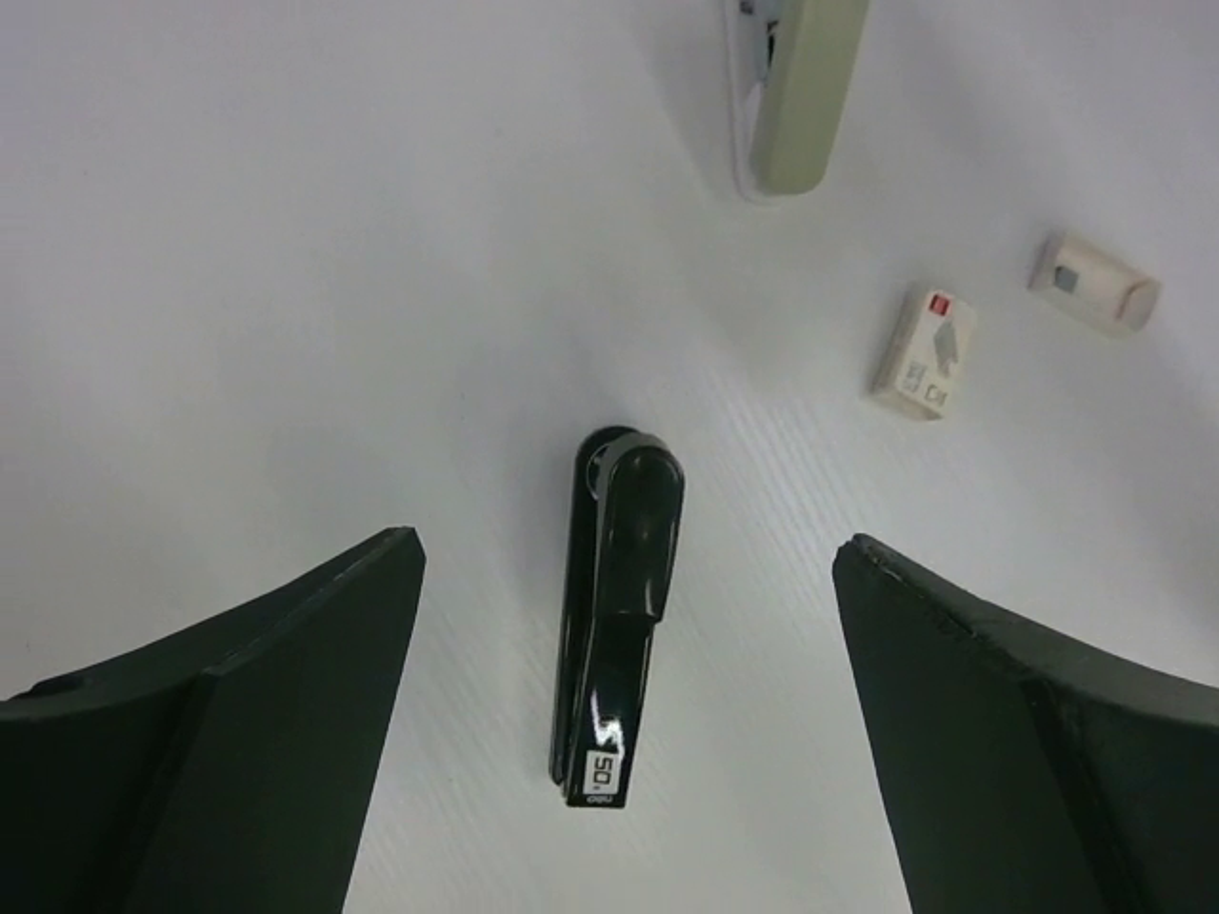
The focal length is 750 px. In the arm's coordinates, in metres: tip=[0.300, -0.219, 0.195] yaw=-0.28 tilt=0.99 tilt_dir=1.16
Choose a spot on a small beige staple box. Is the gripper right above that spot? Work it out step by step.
Small beige staple box: pixel (920, 372)
Where the gripper would land: (552, 544)
Gap right in the image ~ 0.161 m
Gap up in the image ~ 0.076 m
Image right, in the arm's axes = (cos(yaw), sin(yaw)) = (cos(-0.28), sin(-0.28)) = (0.961, -0.276)
Image up, in the arm's axes = (-sin(yaw), cos(yaw)) = (0.276, 0.961)
Move = gap right * image right + gap up * image up = 0.161 * (0.961, -0.276) + 0.076 * (0.276, 0.961) = (0.176, 0.029) m
Goal = tip + move = (0.300, -0.219) + (0.176, 0.029) = (0.476, -0.190) m
Length of the move = sqrt(0.176**2 + 0.029**2) = 0.178 m
Lined up (within 0.02 m)? 0.178 >= 0.02, so no
